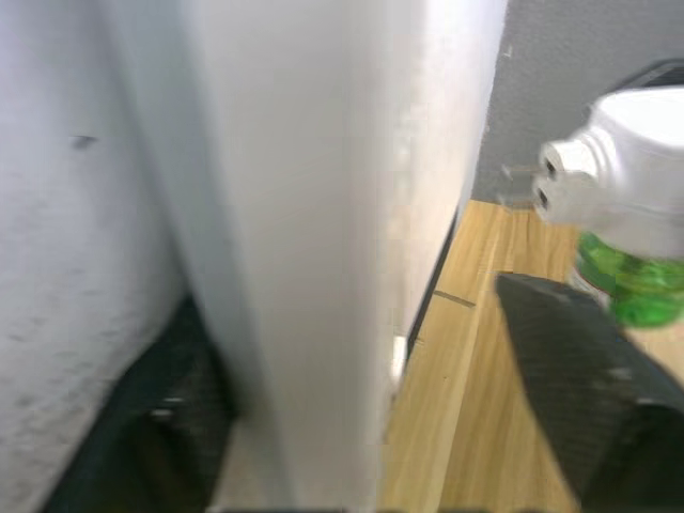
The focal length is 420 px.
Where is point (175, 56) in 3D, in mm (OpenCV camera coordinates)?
(-24, -29, 61)

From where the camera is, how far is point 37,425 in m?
0.07

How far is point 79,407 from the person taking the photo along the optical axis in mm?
70

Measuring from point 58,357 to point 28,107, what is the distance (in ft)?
0.12

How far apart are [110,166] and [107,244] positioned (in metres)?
0.01

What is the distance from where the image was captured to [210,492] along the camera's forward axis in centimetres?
7.1

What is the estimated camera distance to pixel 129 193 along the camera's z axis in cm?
6.5

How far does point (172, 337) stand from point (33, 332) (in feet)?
0.06

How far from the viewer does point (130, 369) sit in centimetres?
6.8

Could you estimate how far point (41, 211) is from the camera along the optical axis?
0.06 meters

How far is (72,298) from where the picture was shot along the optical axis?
2.47 inches

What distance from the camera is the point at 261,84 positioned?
0.209 ft

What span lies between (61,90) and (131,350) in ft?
0.14

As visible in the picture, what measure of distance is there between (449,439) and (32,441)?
33.6 cm

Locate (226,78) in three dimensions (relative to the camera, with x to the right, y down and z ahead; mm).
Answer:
(-17, -26, 63)

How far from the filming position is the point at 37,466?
0.07m

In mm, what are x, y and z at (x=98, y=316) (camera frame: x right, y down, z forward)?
(-38, 10, 66)

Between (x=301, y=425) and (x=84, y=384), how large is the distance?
0.04 meters

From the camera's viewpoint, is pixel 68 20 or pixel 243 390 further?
pixel 243 390
